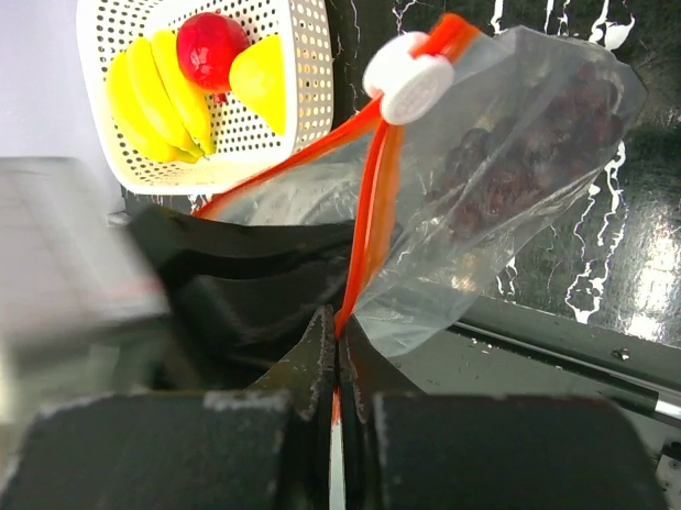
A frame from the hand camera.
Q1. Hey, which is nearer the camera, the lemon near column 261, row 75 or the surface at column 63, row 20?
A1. the lemon near column 261, row 75

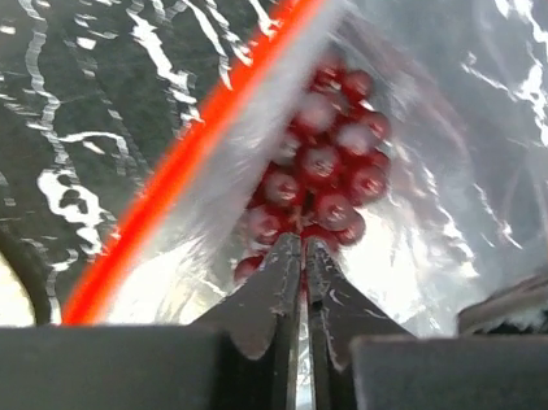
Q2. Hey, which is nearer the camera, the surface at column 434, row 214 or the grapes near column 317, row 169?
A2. the grapes near column 317, row 169

